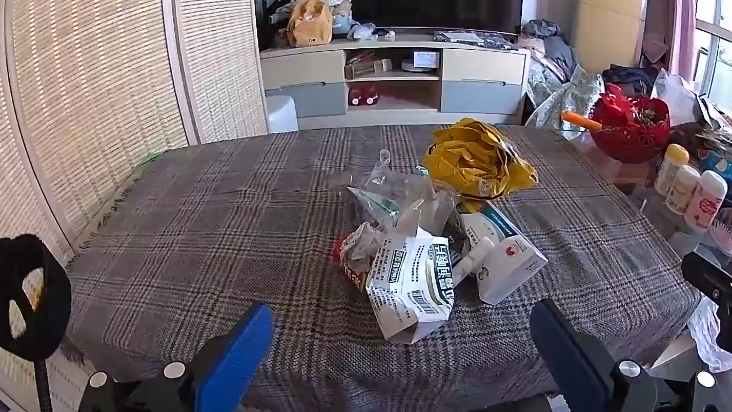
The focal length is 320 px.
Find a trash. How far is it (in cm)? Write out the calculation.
Pixel: (473, 157)
Edge pixels: (465, 196), (498, 131)
Span in the image = √((498 − 465)² + (196 − 131)²) = 73 px
Physical span ≈ 7.9 cm
Distance = focal length × physical span ÷ span in the image = 320 × 7.9 ÷ 73 = 34.6 cm
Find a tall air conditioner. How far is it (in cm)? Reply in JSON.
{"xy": [609, 21], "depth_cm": 135.5}
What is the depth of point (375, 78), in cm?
156.5
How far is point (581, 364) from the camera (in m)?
0.071
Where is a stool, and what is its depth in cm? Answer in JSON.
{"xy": [279, 109], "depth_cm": 129.5}
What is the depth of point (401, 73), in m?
1.615
